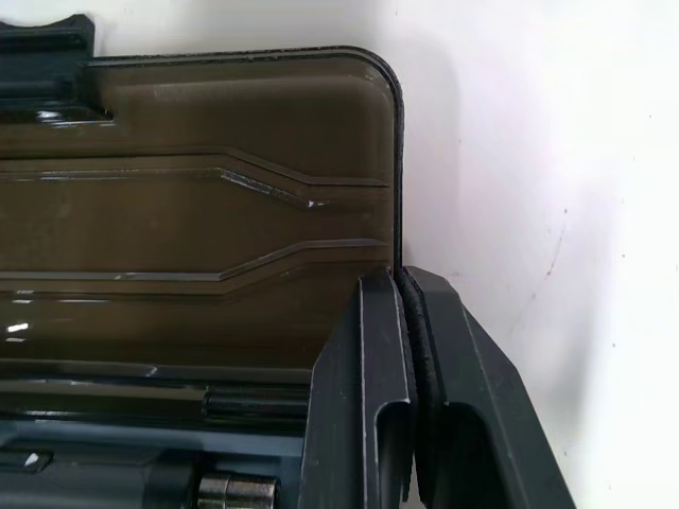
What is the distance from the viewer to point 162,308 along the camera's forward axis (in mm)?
107

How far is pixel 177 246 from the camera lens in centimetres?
10.6

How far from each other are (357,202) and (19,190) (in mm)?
93

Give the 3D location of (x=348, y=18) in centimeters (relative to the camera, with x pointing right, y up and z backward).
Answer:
(0.4, 6.2, -11.0)

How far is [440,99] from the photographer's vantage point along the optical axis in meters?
0.11

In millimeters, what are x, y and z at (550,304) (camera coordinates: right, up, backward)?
(54, -13, -104)

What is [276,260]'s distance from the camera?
4.03 inches

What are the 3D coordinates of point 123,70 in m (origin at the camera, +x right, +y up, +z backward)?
(-0.055, 0.048, -0.108)

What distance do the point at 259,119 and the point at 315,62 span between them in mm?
20

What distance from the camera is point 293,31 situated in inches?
4.33

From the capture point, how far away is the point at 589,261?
0.343 feet

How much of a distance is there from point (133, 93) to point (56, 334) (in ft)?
0.22

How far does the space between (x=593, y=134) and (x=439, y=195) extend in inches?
1.68

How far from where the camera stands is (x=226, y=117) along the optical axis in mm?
104

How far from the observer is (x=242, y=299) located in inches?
4.08

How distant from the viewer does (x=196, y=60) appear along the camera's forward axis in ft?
0.35

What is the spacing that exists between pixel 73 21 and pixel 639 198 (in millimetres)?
159

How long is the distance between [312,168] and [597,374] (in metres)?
0.09
